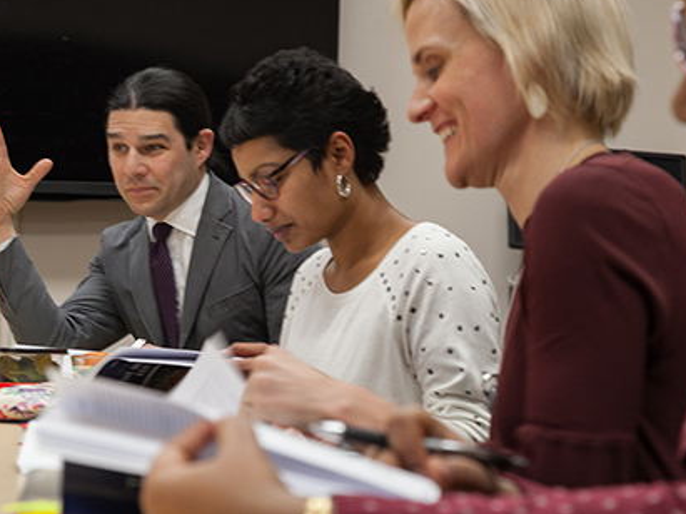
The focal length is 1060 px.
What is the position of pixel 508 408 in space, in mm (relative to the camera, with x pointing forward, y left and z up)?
(1078, -167, -153)

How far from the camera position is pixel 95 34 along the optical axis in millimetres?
3790

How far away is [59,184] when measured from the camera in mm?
3751

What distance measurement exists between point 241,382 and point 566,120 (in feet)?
1.83

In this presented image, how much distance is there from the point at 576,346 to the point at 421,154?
3298 millimetres

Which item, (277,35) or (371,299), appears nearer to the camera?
(371,299)

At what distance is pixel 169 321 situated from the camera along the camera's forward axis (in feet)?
8.31

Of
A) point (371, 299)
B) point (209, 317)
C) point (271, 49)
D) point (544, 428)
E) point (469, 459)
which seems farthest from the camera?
point (271, 49)

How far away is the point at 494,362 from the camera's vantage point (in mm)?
1570

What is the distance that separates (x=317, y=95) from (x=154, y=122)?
872 mm

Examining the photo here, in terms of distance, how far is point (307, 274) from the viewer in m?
1.97

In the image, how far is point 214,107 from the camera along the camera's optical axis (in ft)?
12.9

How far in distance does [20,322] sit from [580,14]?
1685mm

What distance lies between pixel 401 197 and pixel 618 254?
3.27m

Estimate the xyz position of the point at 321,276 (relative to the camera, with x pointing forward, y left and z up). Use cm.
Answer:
(191, 4, -3)

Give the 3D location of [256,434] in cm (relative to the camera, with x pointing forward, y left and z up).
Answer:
(68, 6, -11)

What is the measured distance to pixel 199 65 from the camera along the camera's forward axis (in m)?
3.91

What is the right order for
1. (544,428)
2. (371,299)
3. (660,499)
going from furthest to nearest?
(371,299) → (544,428) → (660,499)

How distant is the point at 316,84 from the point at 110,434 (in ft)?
4.24

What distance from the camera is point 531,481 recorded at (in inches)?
37.3

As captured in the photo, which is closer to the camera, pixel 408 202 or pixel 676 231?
pixel 676 231

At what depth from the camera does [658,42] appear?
4.49 m

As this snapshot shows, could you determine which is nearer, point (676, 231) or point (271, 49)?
point (676, 231)
